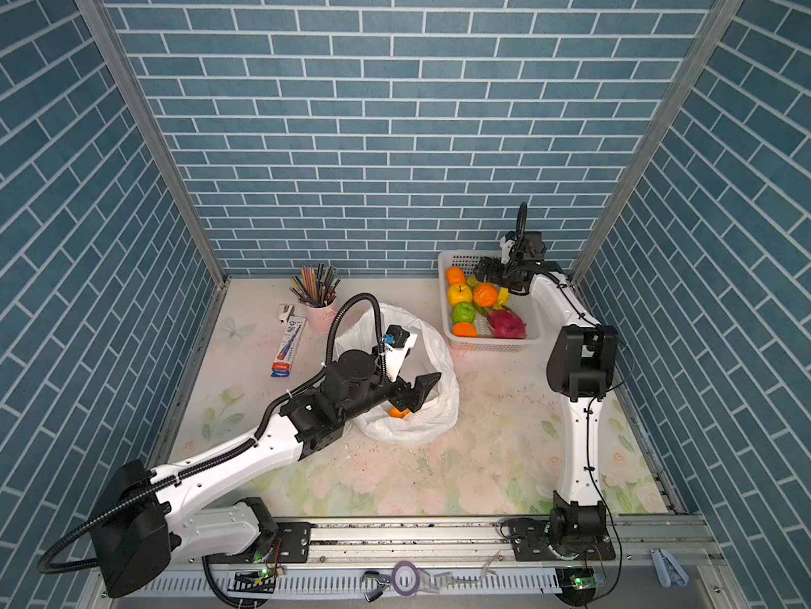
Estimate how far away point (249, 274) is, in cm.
127.4
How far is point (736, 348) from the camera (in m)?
0.707
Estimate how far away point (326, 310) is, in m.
1.007
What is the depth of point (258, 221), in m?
1.105
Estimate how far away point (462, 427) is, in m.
0.913
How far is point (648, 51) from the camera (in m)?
0.781
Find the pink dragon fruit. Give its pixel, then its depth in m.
(504, 324), 1.022 m
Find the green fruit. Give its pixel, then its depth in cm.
(464, 311), 106.1 cm
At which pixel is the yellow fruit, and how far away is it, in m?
(460, 293), 1.103 m
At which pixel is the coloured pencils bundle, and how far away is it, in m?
(309, 284), 1.030 m
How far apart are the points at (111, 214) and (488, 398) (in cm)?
95.9
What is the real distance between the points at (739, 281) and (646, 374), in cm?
33.2
